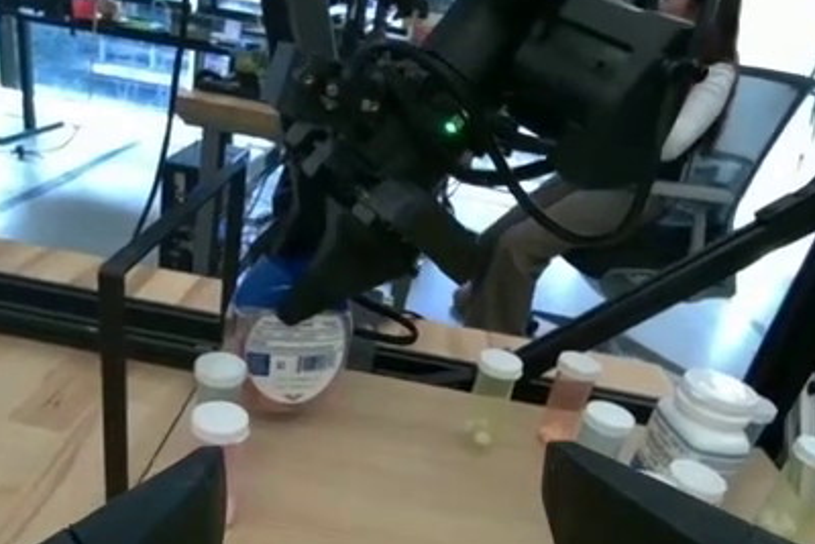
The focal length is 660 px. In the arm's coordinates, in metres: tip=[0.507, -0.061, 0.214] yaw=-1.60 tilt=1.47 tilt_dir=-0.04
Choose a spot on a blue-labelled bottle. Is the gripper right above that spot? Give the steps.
Blue-labelled bottle: pixel (292, 353)
Spot straight below the gripper: below the image
Error right in the image ≈ -0.014 m
Error up in the image ≈ 0.254 m
Image right, in the arm's axes = (cos(yaw), sin(yaw)) = (cos(-1.60), sin(-1.60)) = (-0.029, -1.000)
Image up, in the arm's axes = (-sin(yaw), cos(yaw)) = (1.000, -0.029)
Move = error right · image right + error up · image up = -0.014 · (-0.029, -1.000) + 0.254 · (1.000, -0.029) = (0.254, 0.007) m
Target = tip + move = (0.507, -0.061) + (0.254, 0.007) = (0.761, -0.054) m
Distance to move = √(0.254² + 0.007²) = 0.254 m
Lined up (within 0.02 m)? 0.254 ≥ 0.02, so no
